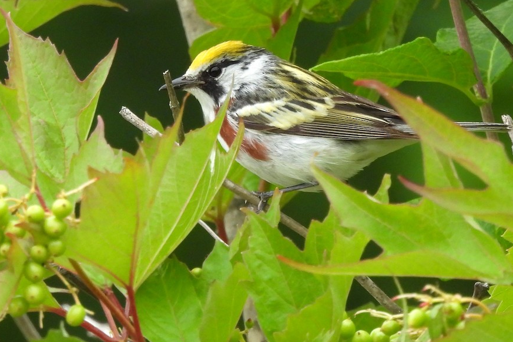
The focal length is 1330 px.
measured depth of the bird (mm) = 516
depth at the spot at pixel x=18, y=182 (mm) = 291
distance from camera to the spot at pixel x=43, y=238 (mm) = 270
